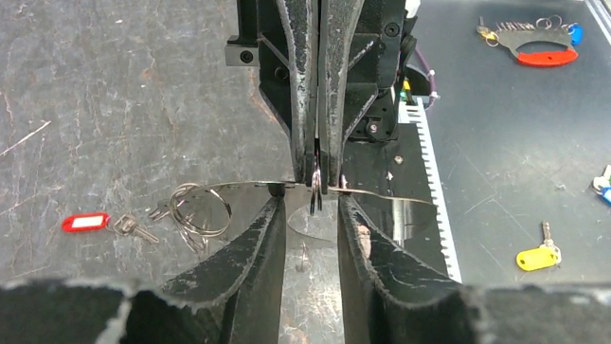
Ignoring the half of the frame that the yellow-tagged key at pixel (533, 260) is missing from, which half remains to look at, left or right? Right
Gust hitting the red-tagged key at pixel (92, 222) on its centre-facing side: would it move right or left in the photo? Left
